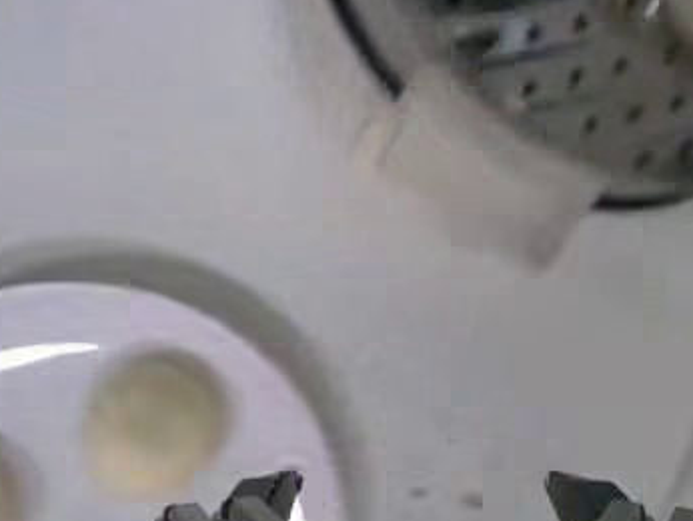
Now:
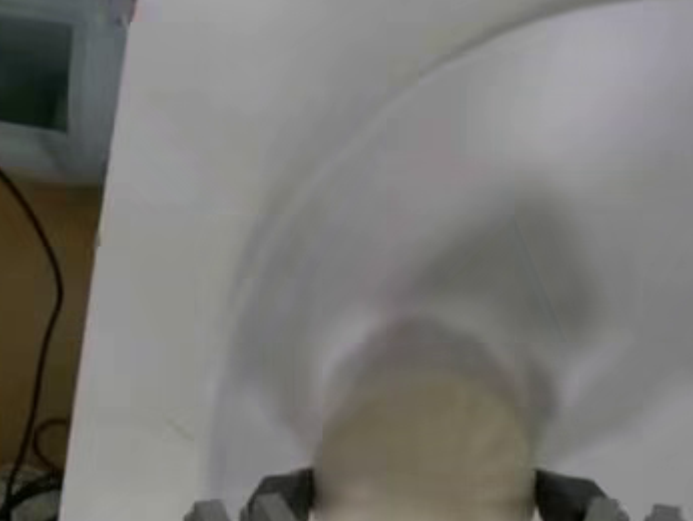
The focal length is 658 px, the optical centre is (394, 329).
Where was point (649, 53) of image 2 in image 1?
[144, 310]
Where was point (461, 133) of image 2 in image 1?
[22, 322]
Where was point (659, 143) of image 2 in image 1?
[146, 356]
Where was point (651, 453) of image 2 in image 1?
out of view
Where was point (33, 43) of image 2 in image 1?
out of view
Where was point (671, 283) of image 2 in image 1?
[138, 433]
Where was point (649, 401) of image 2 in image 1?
[109, 496]
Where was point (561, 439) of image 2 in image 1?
[49, 509]
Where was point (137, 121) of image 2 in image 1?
out of view
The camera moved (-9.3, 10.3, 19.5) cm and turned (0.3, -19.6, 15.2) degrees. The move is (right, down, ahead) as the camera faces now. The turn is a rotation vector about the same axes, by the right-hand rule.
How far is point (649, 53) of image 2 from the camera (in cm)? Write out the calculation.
Same point in image 1: (144, 310)
Lens distortion: small
Corrected for the turn = (144, 310) rotated by (-0.3, 19.6, -15.2) degrees = (382, 348)
Shift in y = 348 − 53 = 295 px
Pixels from centre = 348 − 329 = 19 px
Depth = (focal length × move down − pixels from centre × move ahead) ÷ shift = (658 × 10.3 − 19 × 19.5) ÷ 295 = (6777.4 − 370.5) ÷ 295 = 6406.9 ÷ 295 = 21.7 cm
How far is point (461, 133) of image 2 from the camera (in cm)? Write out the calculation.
Same point in image 1: (22, 322)
Lens distortion: small
Corrected for the turn = (22, 322) rotated by (-0.3, 19.6, -15.2) degrees = (287, 385)
Shift in y = 385 − 133 = 252 px
Pixels from centre = 385 − 329 = 56 px
Depth = (focal length × move down − pixels from centre × move ahead) ÷ shift = (658 × 10.3 − 56 × 19.5) ÷ 252 = (6777.4 − 1092) ÷ 252 = 5685.4 ÷ 252 = 22.6 cm
